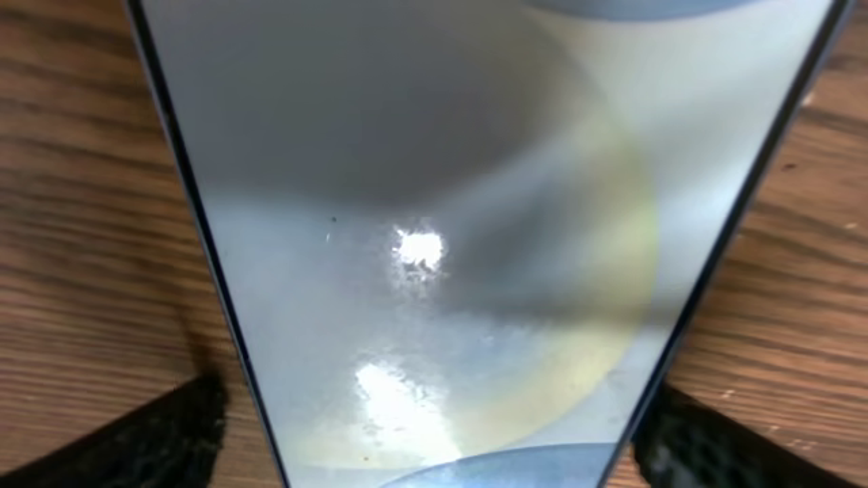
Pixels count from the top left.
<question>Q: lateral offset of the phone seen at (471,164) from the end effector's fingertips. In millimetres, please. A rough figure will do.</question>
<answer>right 6 mm</answer>
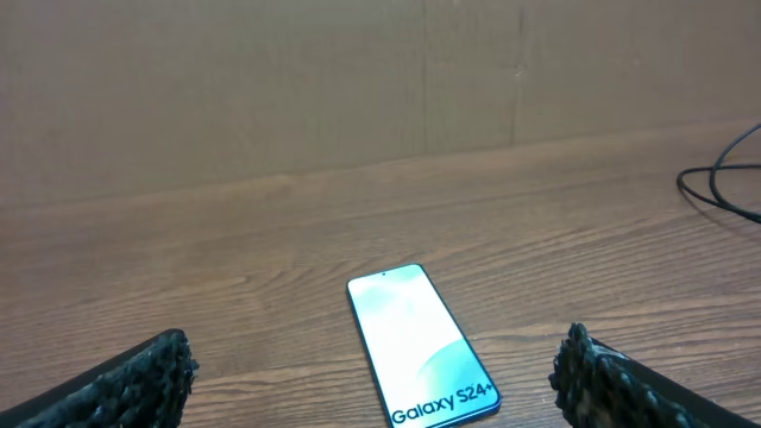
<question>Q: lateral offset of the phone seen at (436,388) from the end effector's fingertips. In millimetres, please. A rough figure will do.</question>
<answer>right 38 mm</answer>
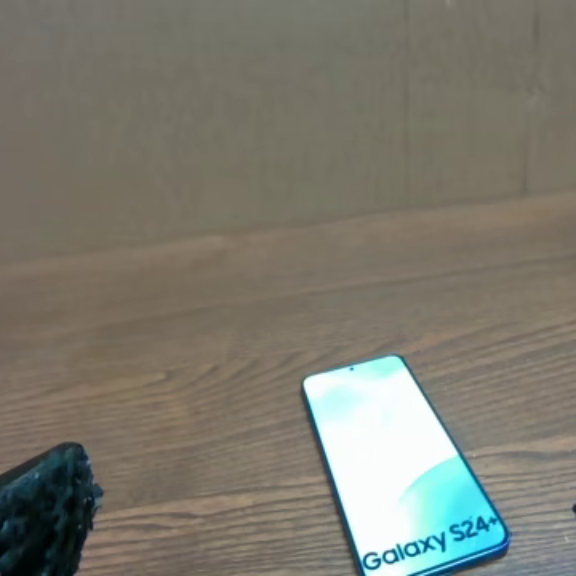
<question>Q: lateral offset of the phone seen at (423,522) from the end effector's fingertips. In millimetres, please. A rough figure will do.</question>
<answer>right 38 mm</answer>
